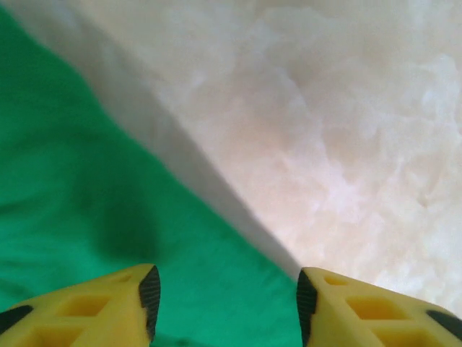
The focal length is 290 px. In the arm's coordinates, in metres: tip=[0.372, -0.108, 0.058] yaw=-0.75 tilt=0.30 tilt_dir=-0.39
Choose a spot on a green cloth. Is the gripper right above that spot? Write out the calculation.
Green cloth: at (92, 207)
Going straight down, the gripper lands at: (207, 230)
Offset right in the picture ≈ -0.045 m
Offset up in the picture ≈ 0.017 m
Picture right, in the arm's axes = (cos(yaw), sin(yaw)) = (cos(-0.75), sin(-0.75)) = (0.732, -0.682)
Picture up, in the arm's axes = (-sin(yaw), cos(yaw)) = (0.682, 0.732)
Move = offset right · picture right + offset up · picture up = -0.045 · (0.732, -0.682) + 0.017 · (0.682, 0.732) = (-0.021, 0.043) m
Target = tip + move = (0.372, -0.108) + (-0.021, 0.043) = (0.351, -0.065) m
Length of the move = √((-0.021)² + 0.043²) = 0.048 m
Lined up (within 0.02 m)? 0.048 ≥ 0.02, so no
